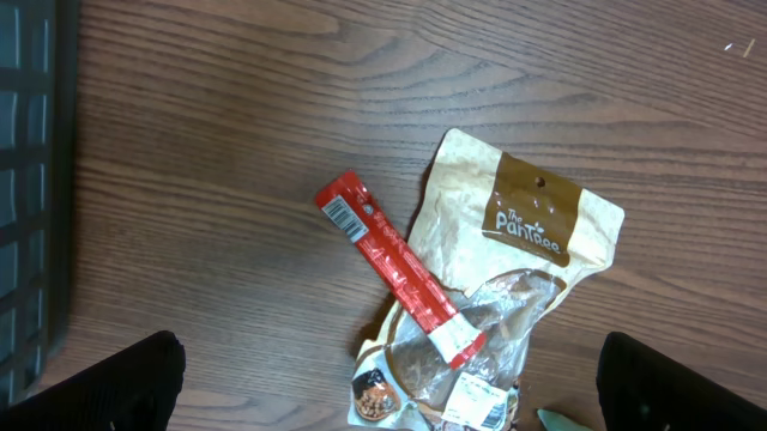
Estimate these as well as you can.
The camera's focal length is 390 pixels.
1. Which side should I shove the packet at (515, 232) from, left or right, so it slides out of the frame across the closer side edge?
left
2. To crop this photo so the red stick pack at (348, 204) is cut out but the packet at (515, 232) stays in, which side should be trimmed: right or left?
left
